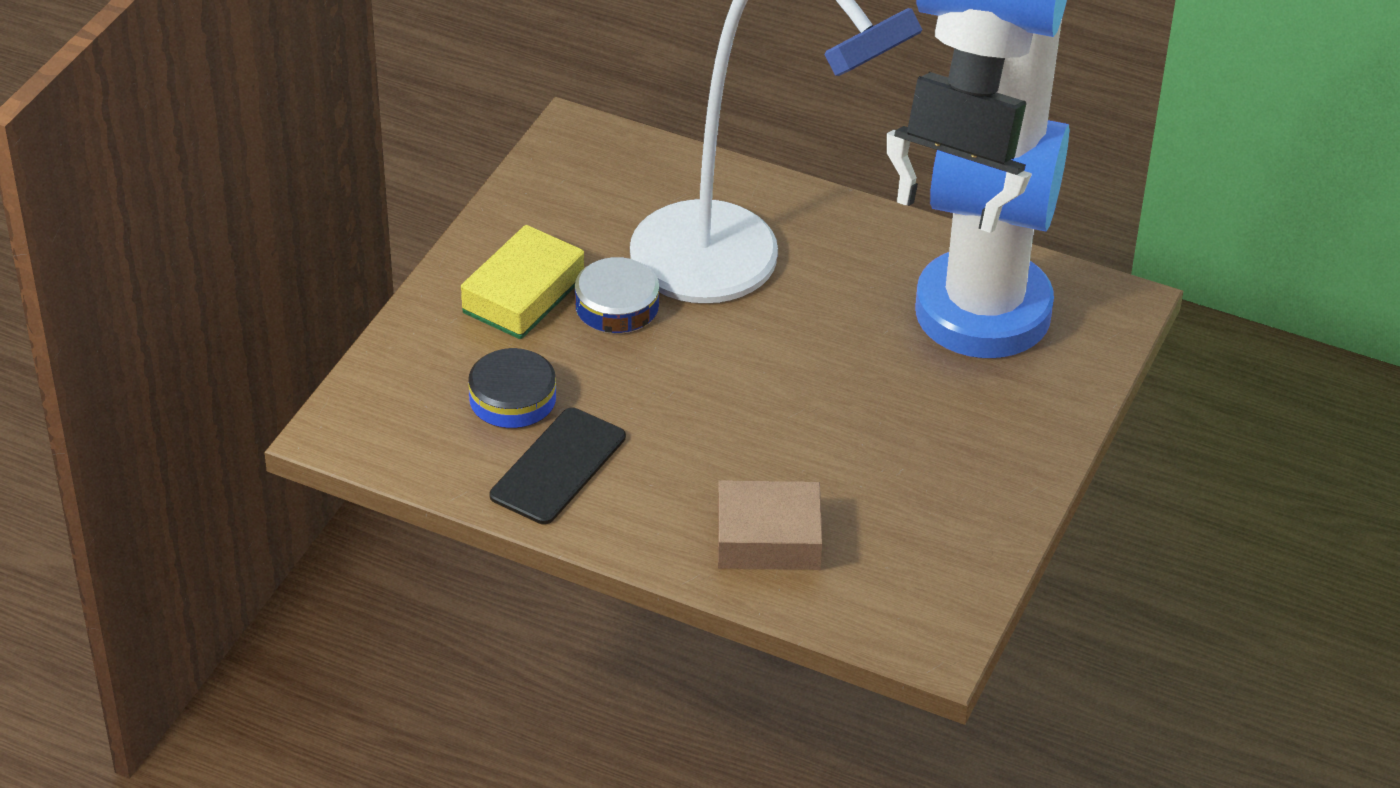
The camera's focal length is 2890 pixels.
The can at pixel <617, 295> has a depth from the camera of 2.9m.
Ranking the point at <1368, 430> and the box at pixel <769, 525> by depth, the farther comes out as the point at <1368, 430>.
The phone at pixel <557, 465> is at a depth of 2.8m.
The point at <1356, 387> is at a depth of 3.8m.
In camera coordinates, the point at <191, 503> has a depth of 3.2m.
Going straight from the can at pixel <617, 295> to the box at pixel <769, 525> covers 0.3m.
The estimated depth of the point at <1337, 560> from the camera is 3.6m.
